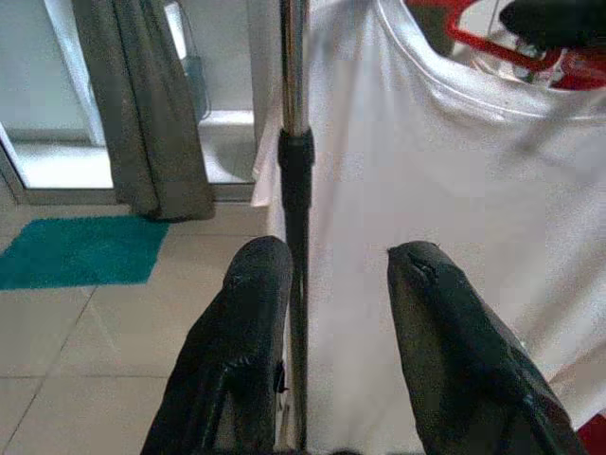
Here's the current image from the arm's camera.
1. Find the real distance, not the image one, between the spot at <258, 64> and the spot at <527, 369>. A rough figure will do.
116 centimeters
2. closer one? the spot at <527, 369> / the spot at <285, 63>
the spot at <527, 369>
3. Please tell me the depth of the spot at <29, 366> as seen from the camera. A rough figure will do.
89 centimeters
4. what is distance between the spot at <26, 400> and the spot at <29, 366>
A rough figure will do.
8 centimeters
